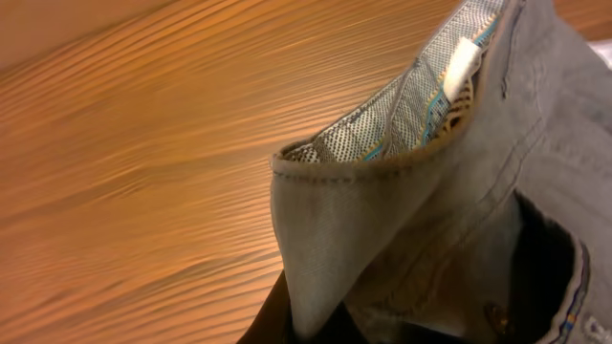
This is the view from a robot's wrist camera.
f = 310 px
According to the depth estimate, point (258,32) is 11.2in from the camera.
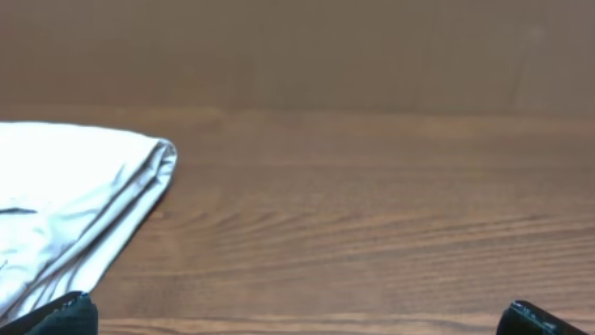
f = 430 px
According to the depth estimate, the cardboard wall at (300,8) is 21.2in from the camera.
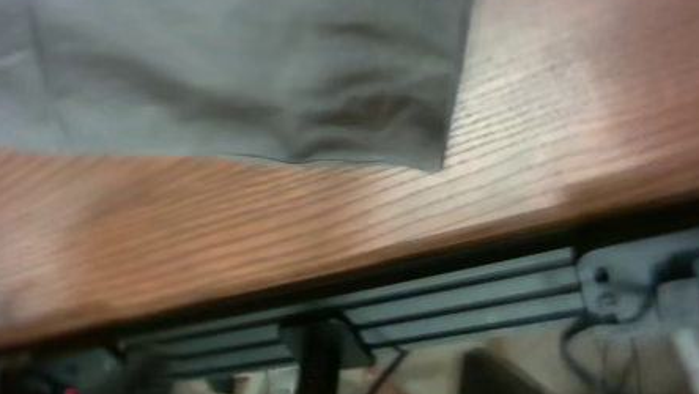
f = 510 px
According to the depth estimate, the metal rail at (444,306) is 11.5in from the camera.
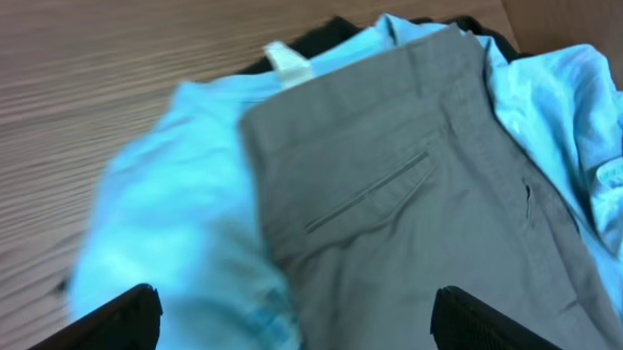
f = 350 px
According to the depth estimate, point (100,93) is 10.2in from the camera.
